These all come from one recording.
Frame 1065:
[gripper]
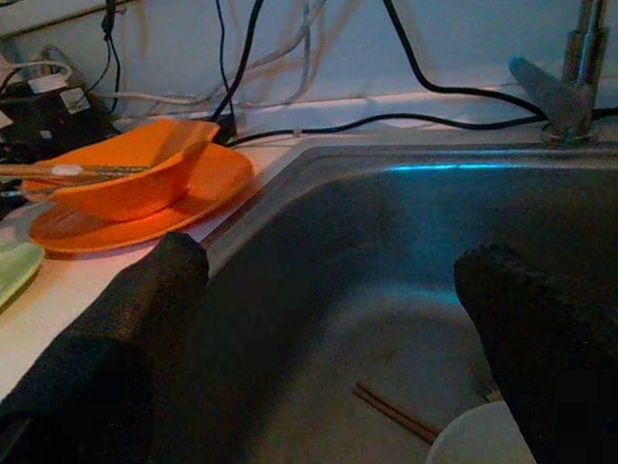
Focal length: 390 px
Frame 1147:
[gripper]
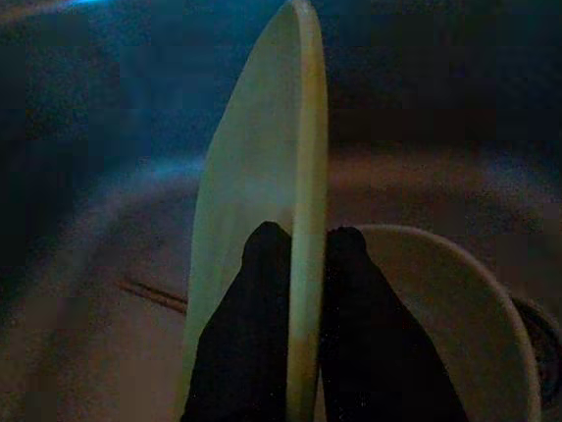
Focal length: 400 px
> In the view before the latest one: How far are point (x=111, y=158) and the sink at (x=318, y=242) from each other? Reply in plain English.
roughly 0.264 m
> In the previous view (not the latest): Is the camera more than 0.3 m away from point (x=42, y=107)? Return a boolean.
True
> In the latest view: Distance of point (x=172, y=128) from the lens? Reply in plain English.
0.354 m from the camera.
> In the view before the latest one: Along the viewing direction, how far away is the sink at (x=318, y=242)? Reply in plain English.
Maybe 0.397 m.
